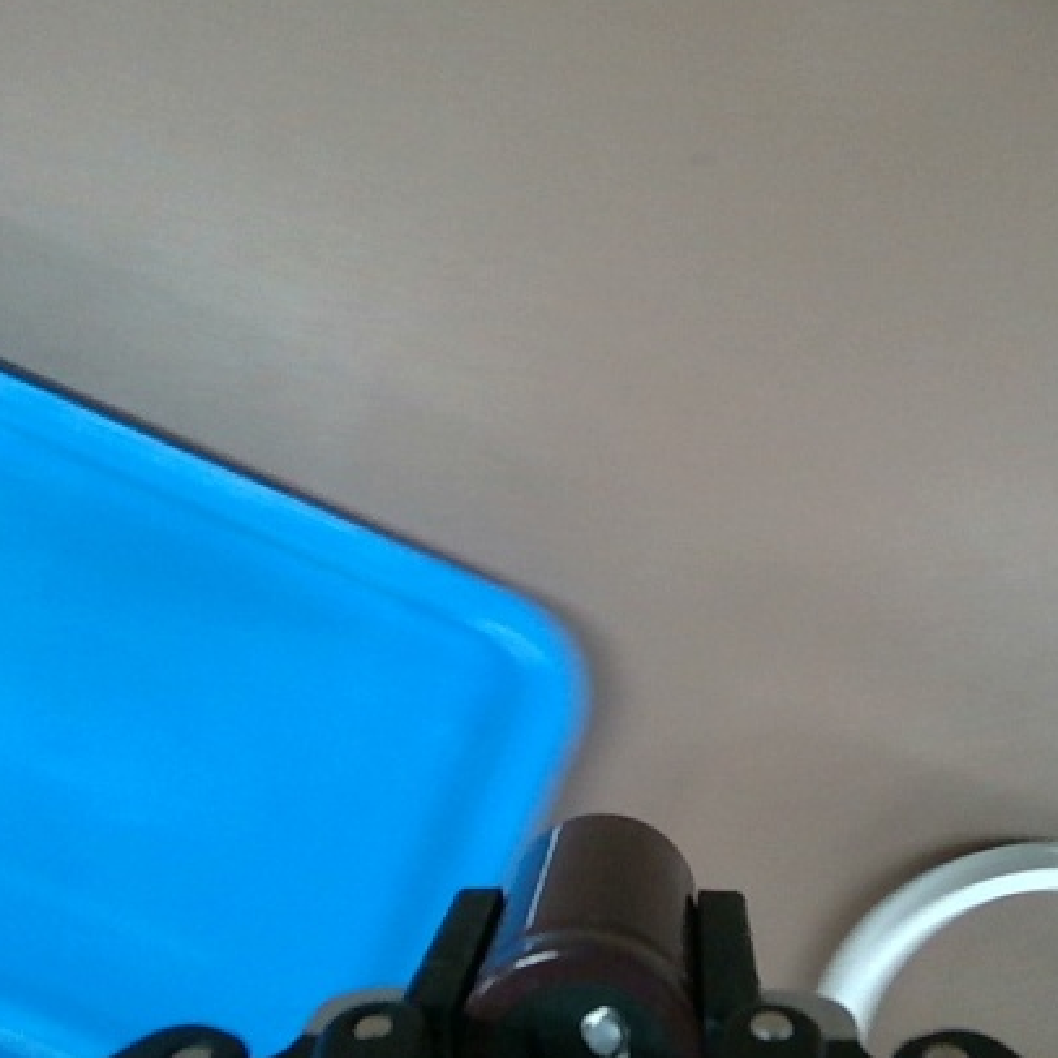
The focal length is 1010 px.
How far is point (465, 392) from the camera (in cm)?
35.4
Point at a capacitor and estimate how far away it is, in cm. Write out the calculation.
Pixel: (585, 1028)
Opposite edges: (470, 994), (694, 994)
Size in pixels = 694 − 470 = 224 px
Actual size ≈ 2.9 cm
Depth = focal length × actual size ÷ size in pixels = 1010 × 2.9 ÷ 224 = 13.1 cm
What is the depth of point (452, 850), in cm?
36.5
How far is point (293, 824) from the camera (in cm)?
37.0
